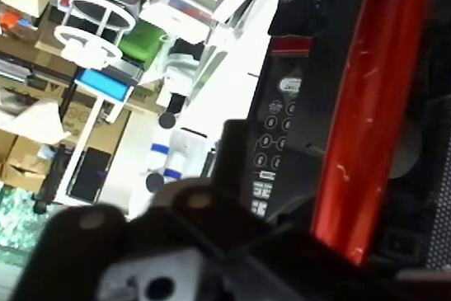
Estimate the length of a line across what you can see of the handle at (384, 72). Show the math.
True size ≈ 2.7 cm
Edges: (345, 63), (411, 79)
Size in pixels = √((411 − 345)² + (79 − 63)²) = 68 px
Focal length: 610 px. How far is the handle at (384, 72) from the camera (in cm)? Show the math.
Distance from the camera = focal length × true size / size in pixels = 610 × 2.7 / 68 = 24.2 cm
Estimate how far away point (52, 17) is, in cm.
291.7
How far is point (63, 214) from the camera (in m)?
0.11
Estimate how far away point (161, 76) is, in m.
3.35
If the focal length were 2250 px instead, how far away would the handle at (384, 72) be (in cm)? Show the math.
Distance from the camera = focal length × true size / size in pixels = 2250 × 2.7 / 68 = 89.3 cm
